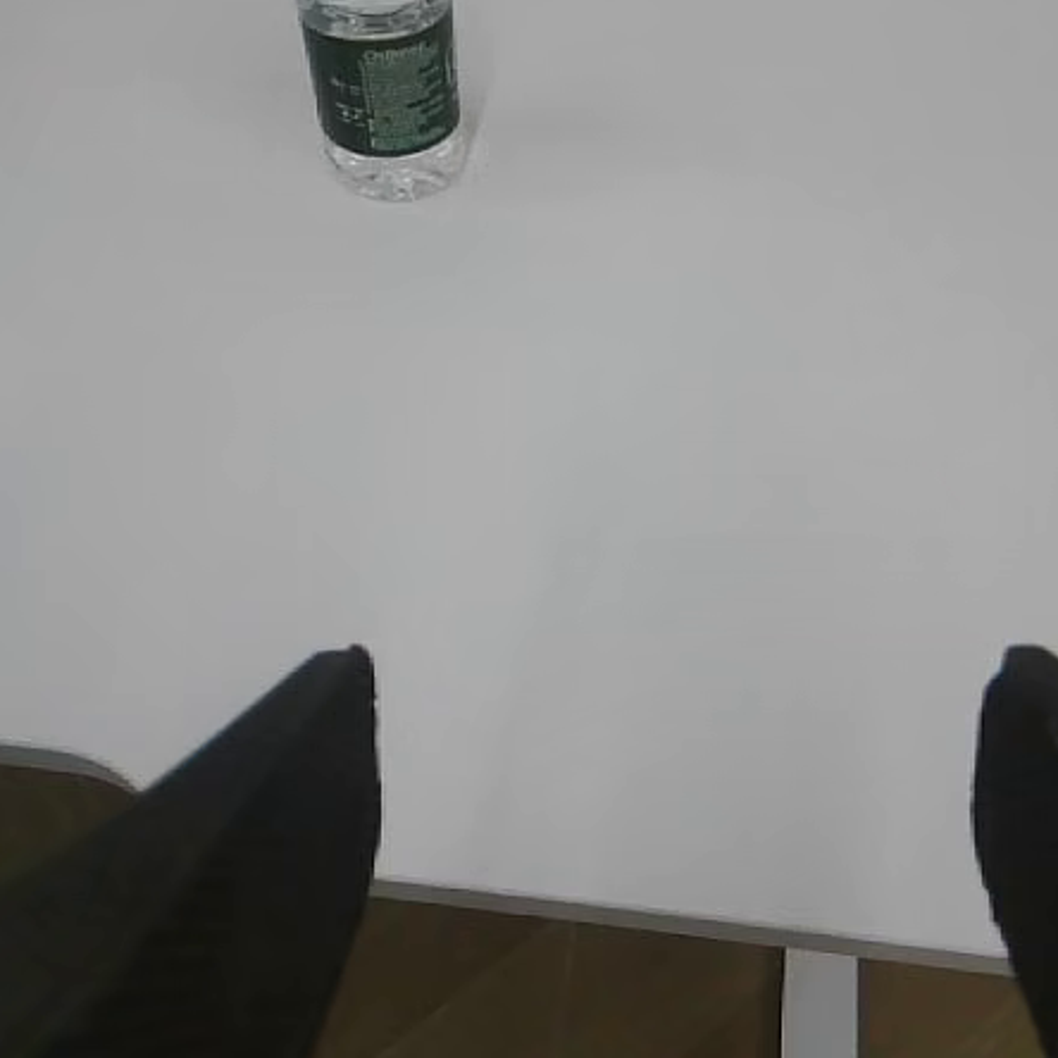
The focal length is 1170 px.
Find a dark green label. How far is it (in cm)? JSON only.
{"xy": [384, 94], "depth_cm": 46.1}
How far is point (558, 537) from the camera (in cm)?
40.2
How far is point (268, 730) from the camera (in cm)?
9.5
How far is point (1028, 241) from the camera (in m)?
0.519
